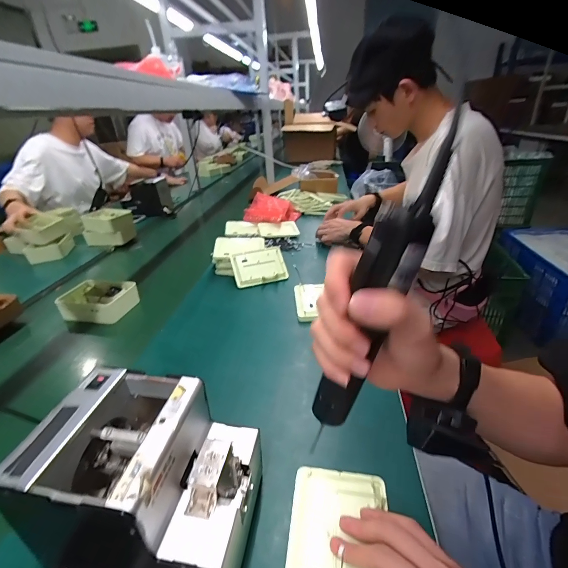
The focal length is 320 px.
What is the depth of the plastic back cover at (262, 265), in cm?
81.5
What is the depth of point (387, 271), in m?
0.217
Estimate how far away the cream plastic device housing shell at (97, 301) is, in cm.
73.5
